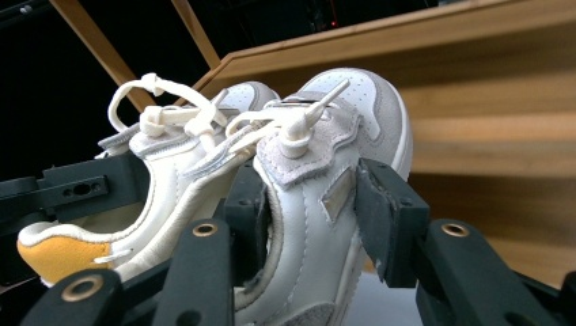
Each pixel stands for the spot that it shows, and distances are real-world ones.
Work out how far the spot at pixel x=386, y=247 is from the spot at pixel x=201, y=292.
Roughly 4.7cm.

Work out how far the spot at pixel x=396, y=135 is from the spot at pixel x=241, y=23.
Roughly 149.1cm.

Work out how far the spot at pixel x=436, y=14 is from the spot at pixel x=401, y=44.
Roughly 6.1cm.

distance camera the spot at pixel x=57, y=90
Roughly 97.9cm.

